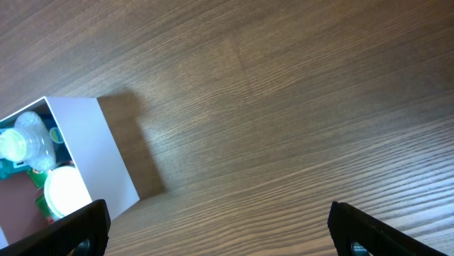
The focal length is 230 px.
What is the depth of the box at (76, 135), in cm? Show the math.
Real span: about 18.1 cm
Opposite edges: (35, 101), (132, 183)
Span in pixels = sqrt((132 - 35)^2 + (183 - 101)^2) = 127 px
Distance from the camera = focal length * real span / span in pixels = 230 * 18.1 / 127 = 32.8 cm
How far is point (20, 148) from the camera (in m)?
0.279
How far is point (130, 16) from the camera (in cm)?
36.3
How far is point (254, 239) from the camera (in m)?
0.360
